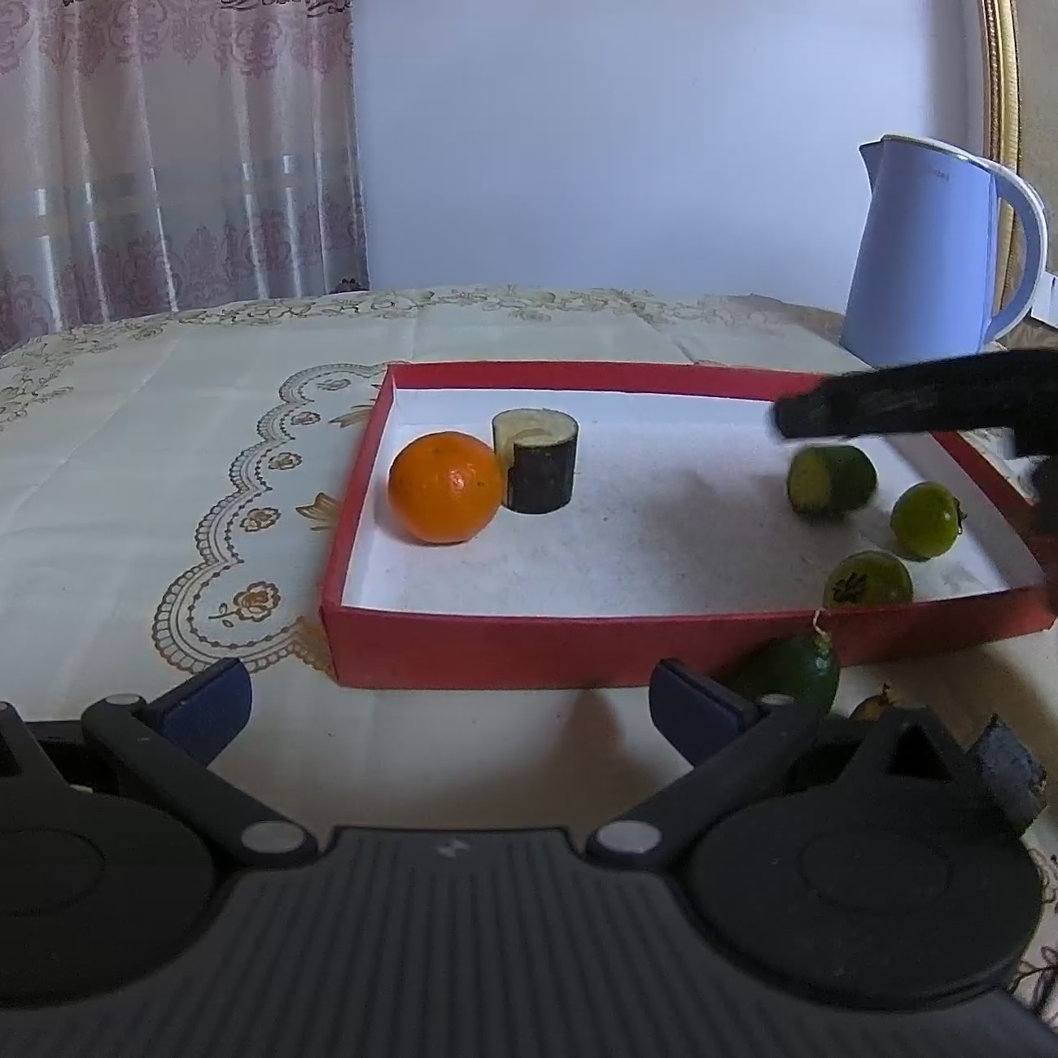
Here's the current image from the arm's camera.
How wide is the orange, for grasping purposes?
Around 4.4 centimeters
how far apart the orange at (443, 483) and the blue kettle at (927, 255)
Around 50.2 centimeters
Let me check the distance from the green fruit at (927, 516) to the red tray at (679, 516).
Around 12.1 centimeters
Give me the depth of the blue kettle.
Around 37.7 centimeters
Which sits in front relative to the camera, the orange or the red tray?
The orange
